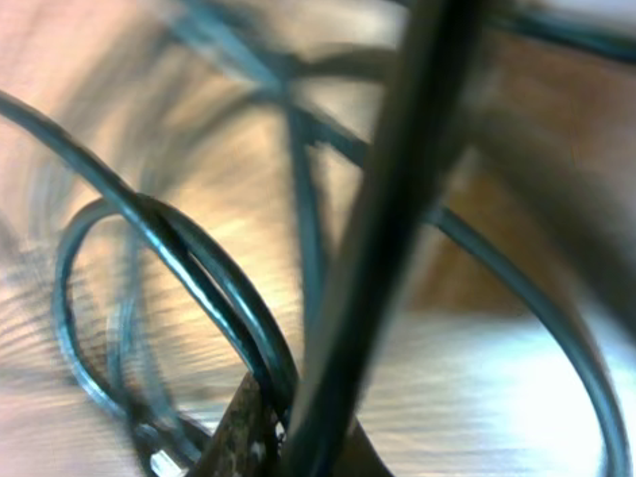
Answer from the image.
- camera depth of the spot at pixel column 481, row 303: 3.9 inches
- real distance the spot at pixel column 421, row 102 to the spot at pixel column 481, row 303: 1.8 inches
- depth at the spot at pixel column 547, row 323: 3.7 inches
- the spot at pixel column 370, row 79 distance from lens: 3.7 inches
